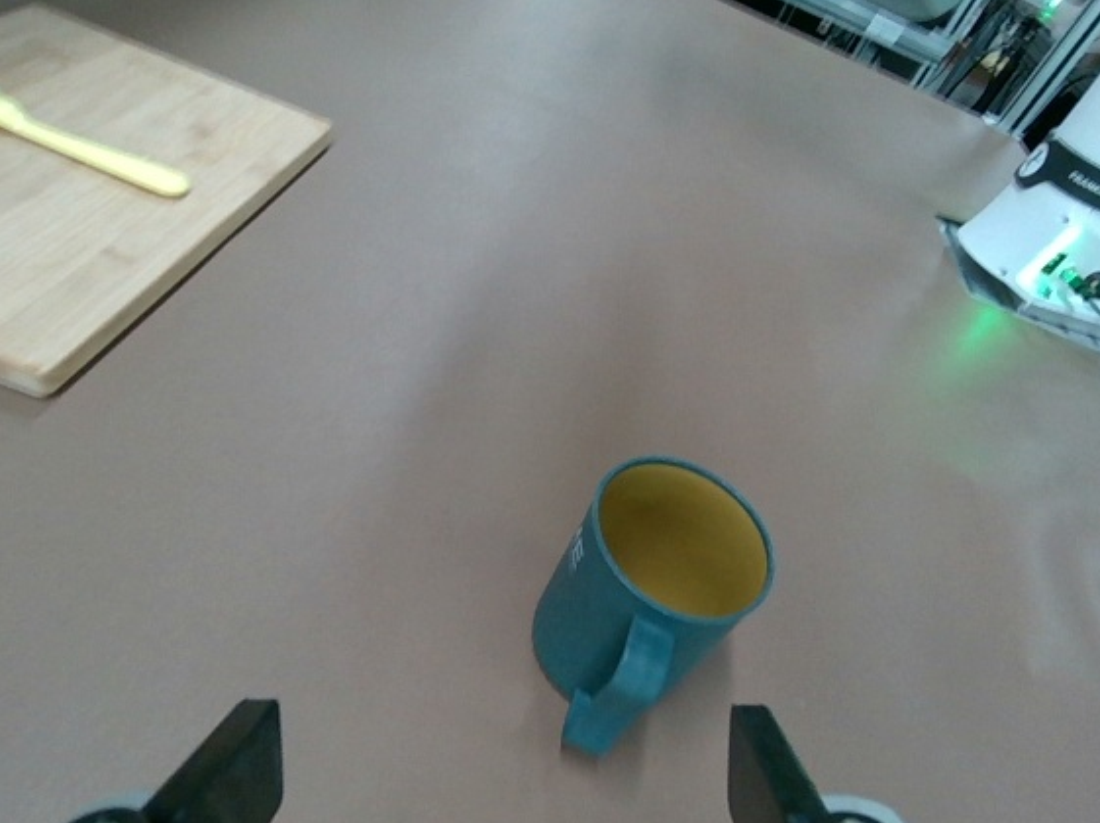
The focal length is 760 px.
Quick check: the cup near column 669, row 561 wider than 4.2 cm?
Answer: Yep
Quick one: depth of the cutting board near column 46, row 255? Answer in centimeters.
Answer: 40.6 cm
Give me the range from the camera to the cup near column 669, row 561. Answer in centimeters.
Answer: 35.1 cm
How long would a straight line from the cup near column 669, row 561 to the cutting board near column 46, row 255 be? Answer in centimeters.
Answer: 36.7 cm
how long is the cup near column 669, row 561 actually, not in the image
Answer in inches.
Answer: 4.6 in
